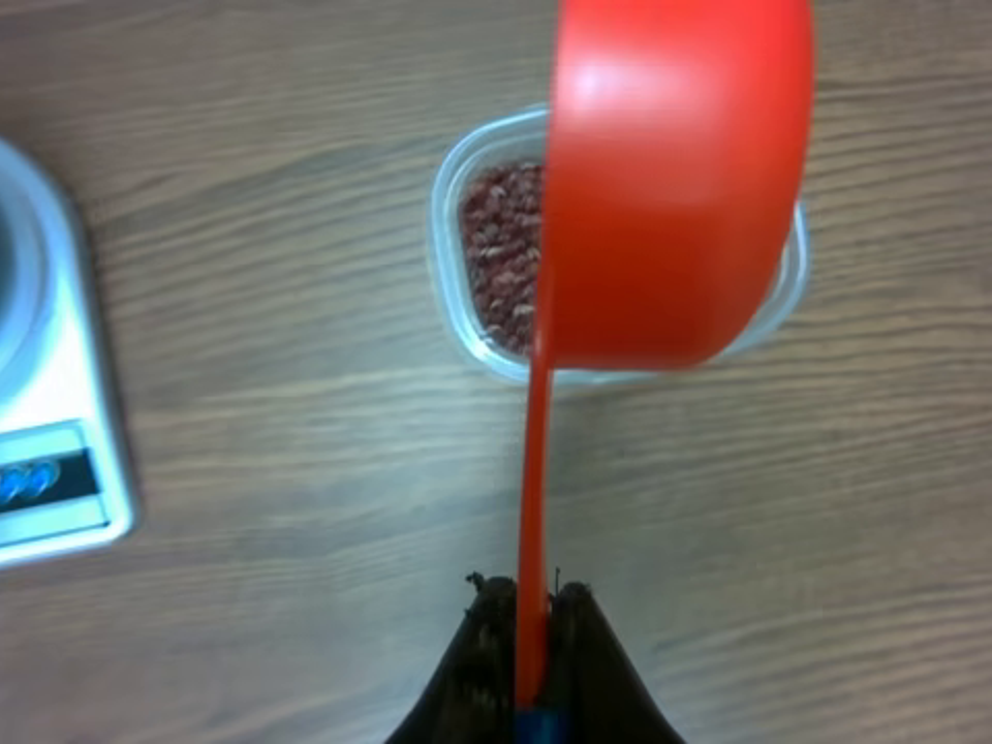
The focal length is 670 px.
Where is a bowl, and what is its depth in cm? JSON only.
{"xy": [505, 141], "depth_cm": 28.9}
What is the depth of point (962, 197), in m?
0.37
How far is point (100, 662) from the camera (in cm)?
34.5
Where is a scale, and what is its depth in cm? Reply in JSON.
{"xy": [13, 474], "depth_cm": 32.5}
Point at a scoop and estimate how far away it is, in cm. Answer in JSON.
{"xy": [685, 73], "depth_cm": 8.3}
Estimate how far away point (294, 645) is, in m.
0.35
